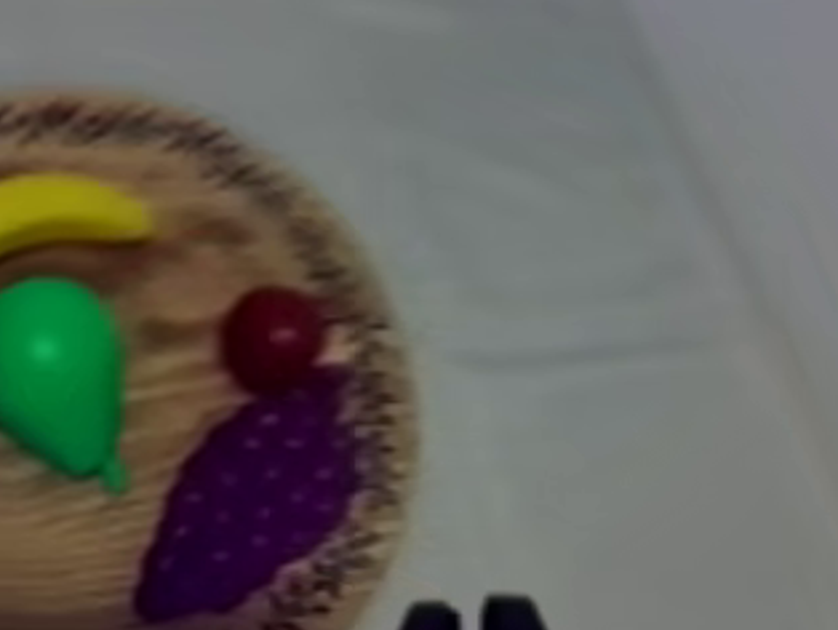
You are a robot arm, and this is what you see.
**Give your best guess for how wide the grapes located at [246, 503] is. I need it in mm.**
59 millimetres

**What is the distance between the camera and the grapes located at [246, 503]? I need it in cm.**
Estimated at 38.9 centimetres.

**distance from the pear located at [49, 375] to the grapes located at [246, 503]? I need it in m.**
About 0.092 metres.

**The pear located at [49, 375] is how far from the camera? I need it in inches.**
14.6 inches or so.

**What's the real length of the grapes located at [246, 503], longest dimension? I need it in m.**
It's 0.117 metres long.

